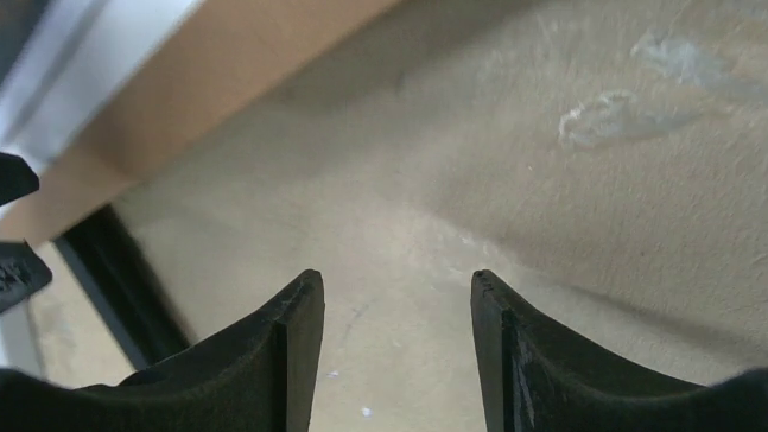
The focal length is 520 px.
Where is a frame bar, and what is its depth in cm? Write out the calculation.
Location: (120, 278)
Opposite edges: (95, 309), (151, 273)
Apparent size = sqrt((151 - 95)**2 + (309 - 273)**2) = 67 px
True size ~ 3.4 cm
Depth = focal length * true size / apparent size = 520 * 3.4 / 67 = 26.4 cm
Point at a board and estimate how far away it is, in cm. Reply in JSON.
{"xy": [283, 40], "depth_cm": 12.9}
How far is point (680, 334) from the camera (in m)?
0.141
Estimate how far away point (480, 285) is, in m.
0.133
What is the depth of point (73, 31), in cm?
17.8
